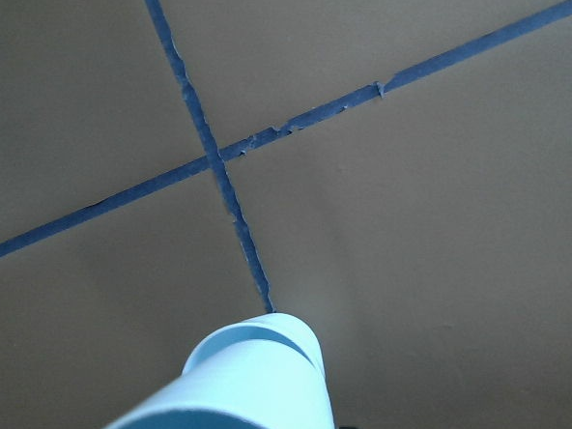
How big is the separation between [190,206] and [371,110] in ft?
0.47

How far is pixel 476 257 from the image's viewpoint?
29.2 centimetres

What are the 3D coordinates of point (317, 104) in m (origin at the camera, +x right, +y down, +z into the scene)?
(0.022, -0.077, 0.311)

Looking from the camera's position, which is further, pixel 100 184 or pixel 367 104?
pixel 100 184

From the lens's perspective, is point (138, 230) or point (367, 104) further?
point (138, 230)

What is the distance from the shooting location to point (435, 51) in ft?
0.98

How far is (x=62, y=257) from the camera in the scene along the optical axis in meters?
0.34

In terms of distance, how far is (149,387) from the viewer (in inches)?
12.78

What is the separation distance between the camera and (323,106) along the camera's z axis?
1.019 feet

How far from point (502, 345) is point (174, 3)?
33.0 cm

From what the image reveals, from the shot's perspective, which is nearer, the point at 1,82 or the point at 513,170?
the point at 513,170

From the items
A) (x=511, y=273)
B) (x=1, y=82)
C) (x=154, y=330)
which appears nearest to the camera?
(x=511, y=273)

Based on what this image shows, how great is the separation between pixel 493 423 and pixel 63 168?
351 mm

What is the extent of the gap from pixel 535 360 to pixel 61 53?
0.40 meters

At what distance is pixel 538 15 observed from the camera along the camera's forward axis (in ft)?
0.95

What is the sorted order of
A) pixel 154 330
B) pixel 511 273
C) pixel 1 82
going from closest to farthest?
1. pixel 511 273
2. pixel 154 330
3. pixel 1 82

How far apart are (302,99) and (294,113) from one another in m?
0.01

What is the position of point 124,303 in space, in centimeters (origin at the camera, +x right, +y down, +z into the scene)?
(-11.8, 6.5, 32.9)

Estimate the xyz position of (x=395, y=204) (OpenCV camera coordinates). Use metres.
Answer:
(0.074, -0.007, 0.301)

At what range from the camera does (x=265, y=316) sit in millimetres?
308

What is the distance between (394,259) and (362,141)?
0.273ft

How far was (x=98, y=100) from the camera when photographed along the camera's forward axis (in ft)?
1.10

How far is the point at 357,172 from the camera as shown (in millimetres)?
306
